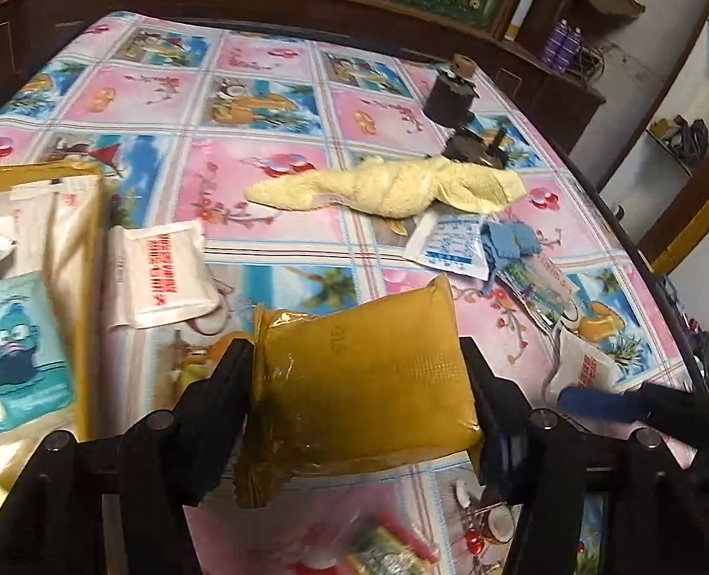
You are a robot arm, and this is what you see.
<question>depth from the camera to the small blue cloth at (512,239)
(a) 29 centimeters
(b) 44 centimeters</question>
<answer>a</answer>
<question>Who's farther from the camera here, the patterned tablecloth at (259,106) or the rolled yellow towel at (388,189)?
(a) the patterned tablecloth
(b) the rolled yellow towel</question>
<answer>a</answer>
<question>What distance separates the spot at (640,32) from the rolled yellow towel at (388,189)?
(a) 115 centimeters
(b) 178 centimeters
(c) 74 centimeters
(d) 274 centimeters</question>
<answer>b</answer>
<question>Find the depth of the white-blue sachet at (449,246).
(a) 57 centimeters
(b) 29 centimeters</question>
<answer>b</answer>
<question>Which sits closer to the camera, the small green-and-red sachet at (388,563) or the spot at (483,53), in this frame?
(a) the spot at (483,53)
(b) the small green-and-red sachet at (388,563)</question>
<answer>b</answer>
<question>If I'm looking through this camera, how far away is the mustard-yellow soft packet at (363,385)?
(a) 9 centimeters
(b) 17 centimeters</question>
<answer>a</answer>
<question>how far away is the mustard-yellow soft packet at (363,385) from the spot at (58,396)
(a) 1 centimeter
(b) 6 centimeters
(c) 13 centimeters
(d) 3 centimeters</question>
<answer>c</answer>
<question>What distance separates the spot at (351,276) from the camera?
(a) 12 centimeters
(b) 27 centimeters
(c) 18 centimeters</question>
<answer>b</answer>
